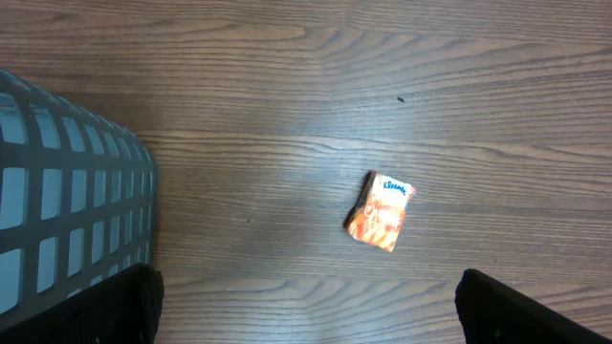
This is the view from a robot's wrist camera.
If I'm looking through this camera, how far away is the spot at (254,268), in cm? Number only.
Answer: 35.0
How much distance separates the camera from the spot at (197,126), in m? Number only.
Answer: 0.346
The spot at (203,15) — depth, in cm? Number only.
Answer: 34.4
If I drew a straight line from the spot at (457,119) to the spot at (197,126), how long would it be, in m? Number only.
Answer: 0.296
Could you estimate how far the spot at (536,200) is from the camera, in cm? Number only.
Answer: 36.2
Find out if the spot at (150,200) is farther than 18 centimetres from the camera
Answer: Yes.
